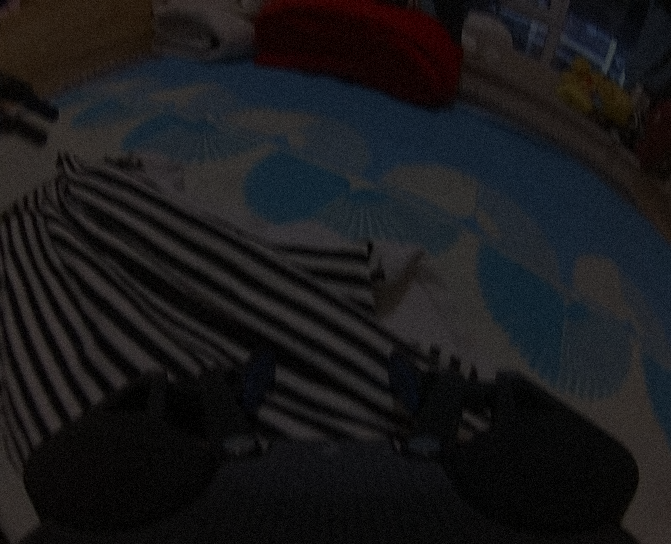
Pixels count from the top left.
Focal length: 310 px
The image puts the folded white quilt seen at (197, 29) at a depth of 73.2 cm.
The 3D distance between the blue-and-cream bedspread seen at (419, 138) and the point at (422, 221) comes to 26.5 cm.
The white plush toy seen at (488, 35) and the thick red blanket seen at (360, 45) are 69.4 cm apart.
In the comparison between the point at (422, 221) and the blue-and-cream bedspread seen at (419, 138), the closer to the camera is the point at (422, 221).
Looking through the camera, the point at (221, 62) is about 77.5 cm away.
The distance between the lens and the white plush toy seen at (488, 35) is 83.2 cm.
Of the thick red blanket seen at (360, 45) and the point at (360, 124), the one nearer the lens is the point at (360, 124).
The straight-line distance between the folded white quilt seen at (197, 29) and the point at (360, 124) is 79.4 cm.
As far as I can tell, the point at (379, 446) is 6.0 cm from the camera.
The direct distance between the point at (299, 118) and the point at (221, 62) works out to 57.5 cm.
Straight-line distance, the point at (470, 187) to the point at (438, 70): 40.7 cm.
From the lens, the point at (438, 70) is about 60.8 cm away.
